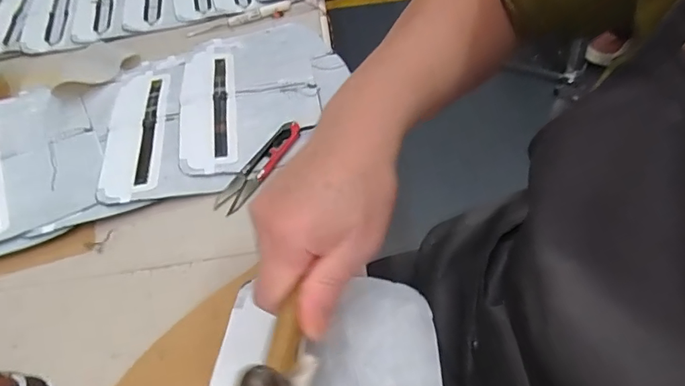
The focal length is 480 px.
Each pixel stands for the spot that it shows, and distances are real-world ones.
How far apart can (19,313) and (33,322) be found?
1.5 centimetres

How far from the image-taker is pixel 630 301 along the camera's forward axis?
0.748ft

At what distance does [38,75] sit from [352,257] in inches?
18.89

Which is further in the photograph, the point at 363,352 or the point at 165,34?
the point at 165,34

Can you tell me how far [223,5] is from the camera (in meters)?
0.63

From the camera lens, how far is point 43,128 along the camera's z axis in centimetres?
45.4

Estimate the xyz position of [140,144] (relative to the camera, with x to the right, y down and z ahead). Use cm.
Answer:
(-18.2, -4.3, 43.4)

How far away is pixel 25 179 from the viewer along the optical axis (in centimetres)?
41.4

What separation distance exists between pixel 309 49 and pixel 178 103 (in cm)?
15.8

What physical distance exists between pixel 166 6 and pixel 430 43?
451mm

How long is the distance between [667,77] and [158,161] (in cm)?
36.7

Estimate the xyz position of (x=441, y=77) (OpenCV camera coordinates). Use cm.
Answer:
(6.7, -7.8, 32.6)

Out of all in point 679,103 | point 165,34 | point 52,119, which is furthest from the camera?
point 165,34

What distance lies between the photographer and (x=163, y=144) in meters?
0.43

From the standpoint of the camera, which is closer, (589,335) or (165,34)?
(589,335)

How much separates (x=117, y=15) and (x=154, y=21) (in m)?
0.05

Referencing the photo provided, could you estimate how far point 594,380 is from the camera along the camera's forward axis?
0.24m

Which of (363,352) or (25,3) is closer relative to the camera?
(363,352)

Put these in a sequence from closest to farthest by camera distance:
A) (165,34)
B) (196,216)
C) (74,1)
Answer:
(196,216) → (165,34) → (74,1)

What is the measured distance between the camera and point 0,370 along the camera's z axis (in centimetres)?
30.6

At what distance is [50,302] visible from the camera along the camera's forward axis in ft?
1.12

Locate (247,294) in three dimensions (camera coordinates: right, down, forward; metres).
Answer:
(-0.062, 0.067, 0.316)

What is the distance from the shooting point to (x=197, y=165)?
412 millimetres
